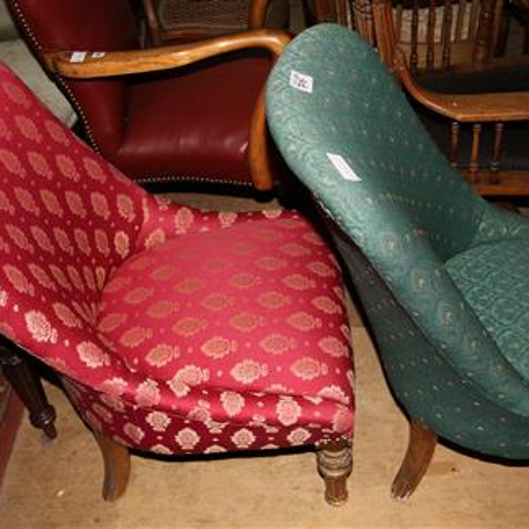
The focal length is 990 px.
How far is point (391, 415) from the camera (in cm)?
221.1
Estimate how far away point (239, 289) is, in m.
1.813
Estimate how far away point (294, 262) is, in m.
1.882
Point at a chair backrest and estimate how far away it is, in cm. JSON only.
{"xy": [391, 217], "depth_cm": 143.5}
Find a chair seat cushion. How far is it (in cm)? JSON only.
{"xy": [235, 332], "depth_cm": 175.2}
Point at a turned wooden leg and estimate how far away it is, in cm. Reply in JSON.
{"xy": [26, 389], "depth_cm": 208.9}
